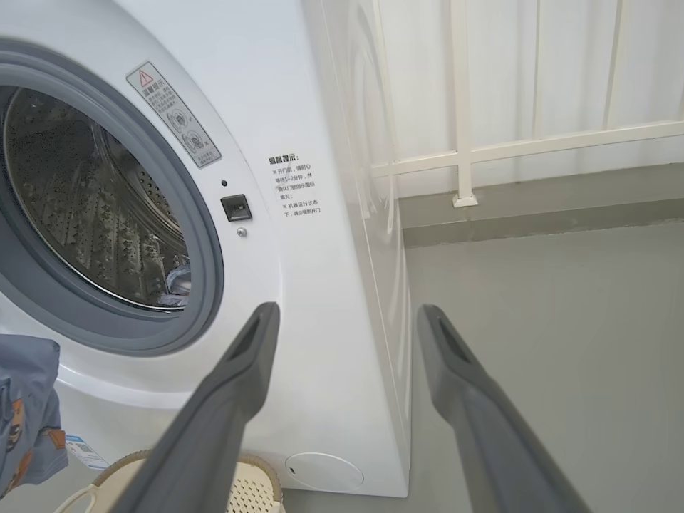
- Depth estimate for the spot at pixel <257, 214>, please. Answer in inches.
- 11.1 in
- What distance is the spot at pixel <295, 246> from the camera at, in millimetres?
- 273 mm
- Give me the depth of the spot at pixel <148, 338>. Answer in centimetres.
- 39.6 cm
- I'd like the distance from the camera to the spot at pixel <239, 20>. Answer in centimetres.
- 20.0 cm
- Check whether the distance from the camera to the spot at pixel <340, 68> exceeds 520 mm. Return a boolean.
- false
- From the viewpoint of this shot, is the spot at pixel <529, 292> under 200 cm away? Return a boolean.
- true
